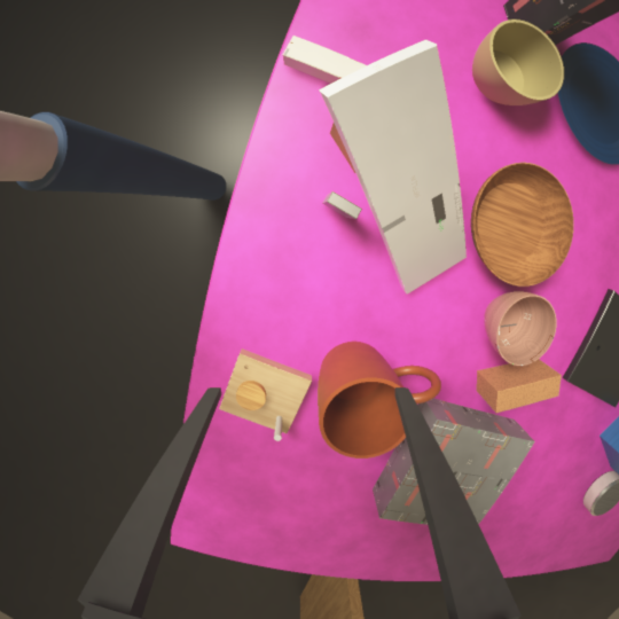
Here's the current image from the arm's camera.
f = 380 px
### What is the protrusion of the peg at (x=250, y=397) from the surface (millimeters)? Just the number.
9

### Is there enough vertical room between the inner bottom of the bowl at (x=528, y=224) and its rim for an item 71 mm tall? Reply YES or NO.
NO

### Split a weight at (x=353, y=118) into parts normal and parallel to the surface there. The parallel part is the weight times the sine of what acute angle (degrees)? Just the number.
42

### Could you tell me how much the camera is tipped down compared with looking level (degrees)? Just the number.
75

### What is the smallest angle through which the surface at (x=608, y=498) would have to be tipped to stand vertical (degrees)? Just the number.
89

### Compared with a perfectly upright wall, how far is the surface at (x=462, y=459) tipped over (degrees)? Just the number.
90

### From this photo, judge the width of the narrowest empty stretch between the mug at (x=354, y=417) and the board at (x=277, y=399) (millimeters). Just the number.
8

